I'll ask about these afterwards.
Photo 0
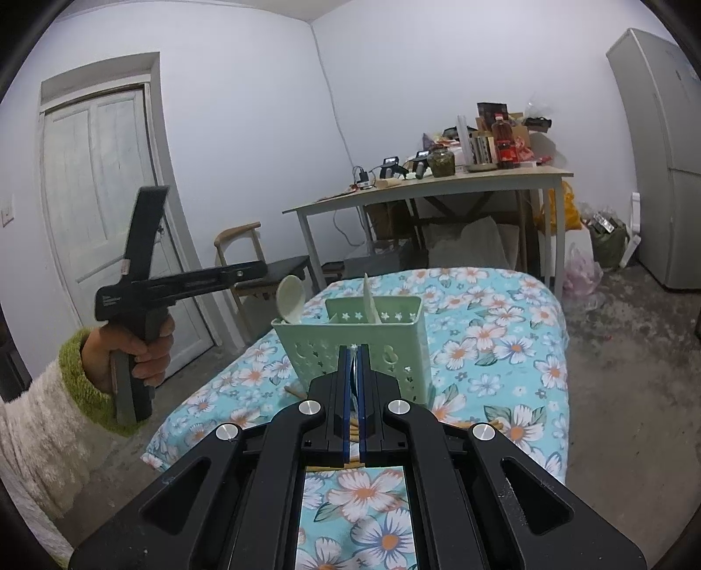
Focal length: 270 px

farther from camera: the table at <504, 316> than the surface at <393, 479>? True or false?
true
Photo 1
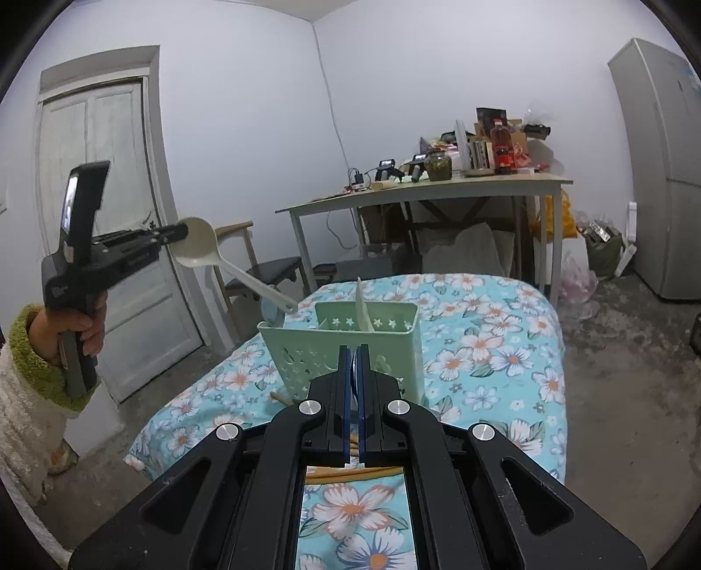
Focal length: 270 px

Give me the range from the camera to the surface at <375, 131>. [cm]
204.2
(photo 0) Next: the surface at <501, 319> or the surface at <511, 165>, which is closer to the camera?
surface at <501, 319>
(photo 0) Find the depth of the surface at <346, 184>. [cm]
234.1
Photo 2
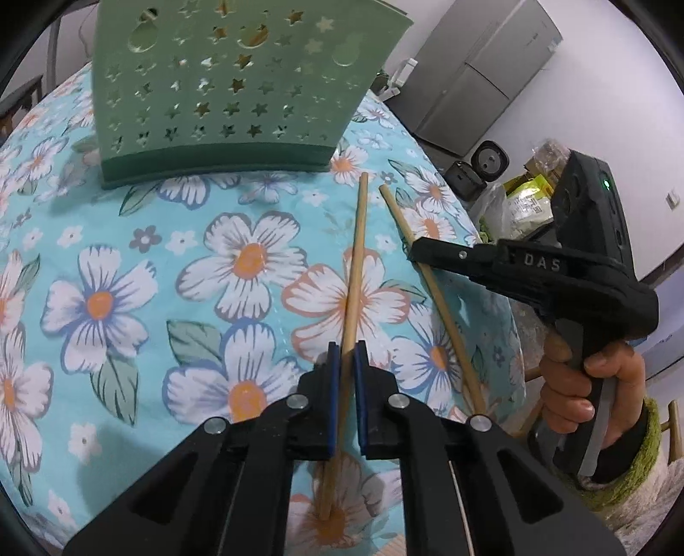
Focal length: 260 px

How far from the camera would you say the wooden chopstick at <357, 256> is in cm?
14.3
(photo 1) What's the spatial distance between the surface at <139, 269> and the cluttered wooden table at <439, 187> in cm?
82.7
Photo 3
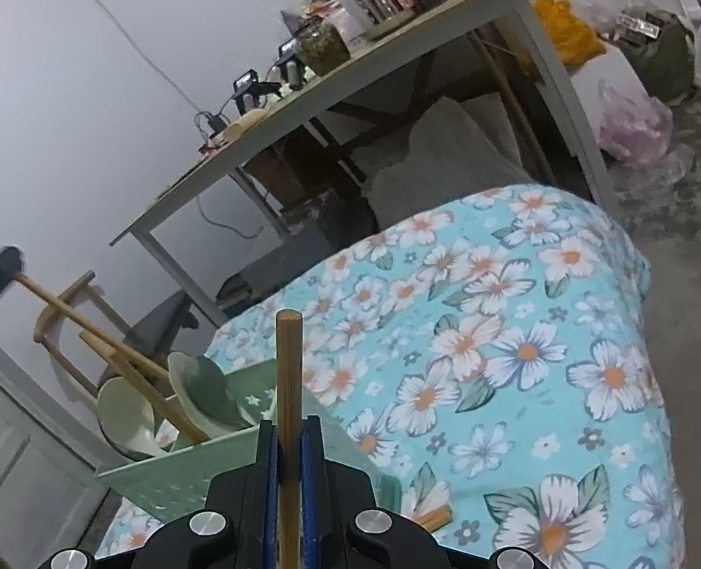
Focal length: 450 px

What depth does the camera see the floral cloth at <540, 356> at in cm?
31.3
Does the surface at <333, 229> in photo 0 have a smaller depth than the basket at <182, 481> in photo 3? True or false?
false
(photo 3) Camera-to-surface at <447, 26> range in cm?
64.8
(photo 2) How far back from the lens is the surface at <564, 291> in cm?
8.7
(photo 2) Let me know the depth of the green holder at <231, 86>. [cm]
10.0
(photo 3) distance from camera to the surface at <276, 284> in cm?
130.9
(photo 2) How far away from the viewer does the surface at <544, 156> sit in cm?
108.3
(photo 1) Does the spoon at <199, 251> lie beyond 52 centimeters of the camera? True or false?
false
